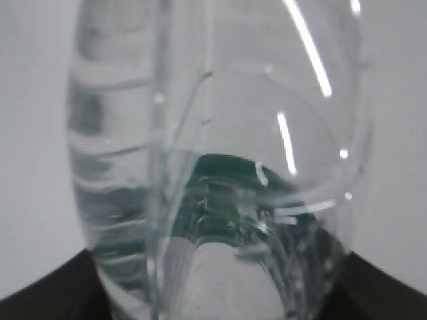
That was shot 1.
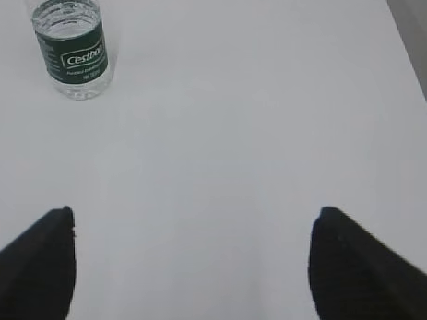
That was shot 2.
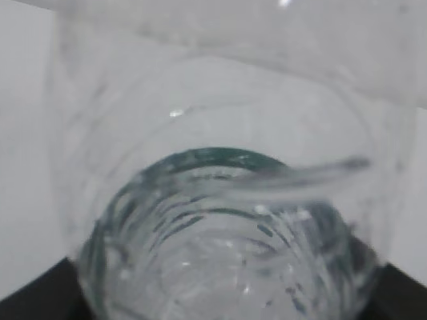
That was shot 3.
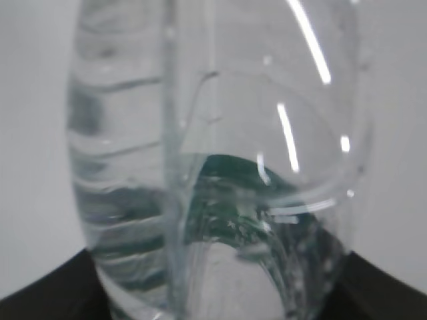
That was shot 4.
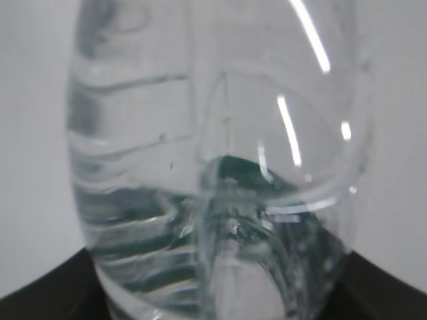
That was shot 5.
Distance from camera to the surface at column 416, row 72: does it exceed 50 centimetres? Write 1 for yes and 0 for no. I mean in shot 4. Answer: 0
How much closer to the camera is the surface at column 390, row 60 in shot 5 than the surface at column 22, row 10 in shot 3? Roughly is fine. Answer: 32 centimetres.
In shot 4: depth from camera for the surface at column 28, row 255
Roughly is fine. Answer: 24 centimetres.
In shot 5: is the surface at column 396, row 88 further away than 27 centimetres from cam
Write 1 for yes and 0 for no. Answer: 0
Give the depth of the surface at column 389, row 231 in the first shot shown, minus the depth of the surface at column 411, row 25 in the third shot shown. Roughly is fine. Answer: -14 centimetres.
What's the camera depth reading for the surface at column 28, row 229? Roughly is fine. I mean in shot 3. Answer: 25 centimetres.
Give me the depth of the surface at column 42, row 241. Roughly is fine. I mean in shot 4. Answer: 24 centimetres.
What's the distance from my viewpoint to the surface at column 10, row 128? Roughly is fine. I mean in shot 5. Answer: 22 centimetres.
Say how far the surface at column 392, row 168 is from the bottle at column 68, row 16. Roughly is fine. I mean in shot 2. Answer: 30 centimetres.
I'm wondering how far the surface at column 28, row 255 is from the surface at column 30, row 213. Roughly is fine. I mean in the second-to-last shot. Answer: 3 centimetres.
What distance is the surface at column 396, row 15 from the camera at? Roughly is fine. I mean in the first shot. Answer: 22 centimetres.
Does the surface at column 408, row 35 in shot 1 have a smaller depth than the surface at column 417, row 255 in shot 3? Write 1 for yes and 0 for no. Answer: 1
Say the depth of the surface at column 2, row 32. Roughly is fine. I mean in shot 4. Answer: 24 centimetres.
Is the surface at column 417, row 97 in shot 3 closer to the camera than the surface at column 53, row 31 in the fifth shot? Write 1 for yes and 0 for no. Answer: 0
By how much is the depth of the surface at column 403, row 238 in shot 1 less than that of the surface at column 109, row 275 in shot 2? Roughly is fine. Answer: 12 centimetres.
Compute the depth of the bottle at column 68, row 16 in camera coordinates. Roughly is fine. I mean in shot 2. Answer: 36 centimetres.
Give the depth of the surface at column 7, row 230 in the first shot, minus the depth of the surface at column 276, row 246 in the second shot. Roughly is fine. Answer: -17 centimetres.
